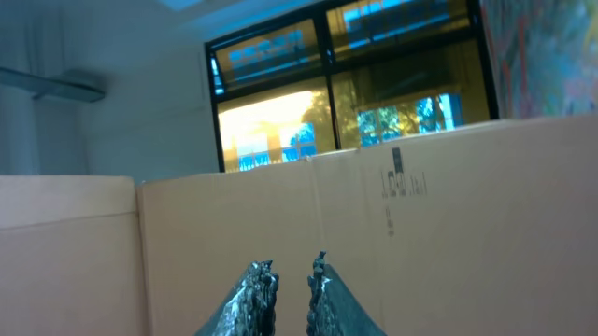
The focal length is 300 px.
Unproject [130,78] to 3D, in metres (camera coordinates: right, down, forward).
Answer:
(-1.877, -0.995, 3.408)

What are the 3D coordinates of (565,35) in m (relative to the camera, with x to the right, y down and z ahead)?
(1.003, -0.490, 1.119)

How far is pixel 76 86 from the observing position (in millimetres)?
3329

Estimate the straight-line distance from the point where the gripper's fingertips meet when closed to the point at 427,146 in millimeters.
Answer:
759

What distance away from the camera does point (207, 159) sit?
3.113 metres

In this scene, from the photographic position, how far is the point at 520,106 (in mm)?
1688

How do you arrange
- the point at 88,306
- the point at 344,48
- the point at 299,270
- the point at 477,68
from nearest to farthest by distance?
the point at 299,270, the point at 88,306, the point at 477,68, the point at 344,48

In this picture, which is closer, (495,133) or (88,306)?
(495,133)

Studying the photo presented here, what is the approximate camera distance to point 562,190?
66.5cm

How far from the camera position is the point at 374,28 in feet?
8.585

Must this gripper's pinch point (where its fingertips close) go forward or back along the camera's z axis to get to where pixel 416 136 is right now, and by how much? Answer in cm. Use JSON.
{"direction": "forward", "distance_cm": 68.7}

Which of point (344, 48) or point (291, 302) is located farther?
point (344, 48)

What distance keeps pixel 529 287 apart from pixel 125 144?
12.307ft

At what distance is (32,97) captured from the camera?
335.2 centimetres

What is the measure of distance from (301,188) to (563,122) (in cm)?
64.4

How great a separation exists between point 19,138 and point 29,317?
339.5 centimetres

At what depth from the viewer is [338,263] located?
2.775 ft

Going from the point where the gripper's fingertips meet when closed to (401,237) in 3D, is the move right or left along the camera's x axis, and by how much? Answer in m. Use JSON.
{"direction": "right", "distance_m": 0.274}

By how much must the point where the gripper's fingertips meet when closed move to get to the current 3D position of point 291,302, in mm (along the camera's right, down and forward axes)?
(-12, 368, 798)

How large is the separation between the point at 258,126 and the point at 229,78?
1.976 feet

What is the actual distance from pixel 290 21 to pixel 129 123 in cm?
211.4

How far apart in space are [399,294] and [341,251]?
0.182 m

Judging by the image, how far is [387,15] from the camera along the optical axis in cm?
257.8

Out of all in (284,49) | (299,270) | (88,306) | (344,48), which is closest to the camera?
(299,270)

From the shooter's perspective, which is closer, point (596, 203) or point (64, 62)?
point (596, 203)

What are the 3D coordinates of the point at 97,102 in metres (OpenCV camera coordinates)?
(-2.362, -0.768, 3.576)

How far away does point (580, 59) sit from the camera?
104.4cm
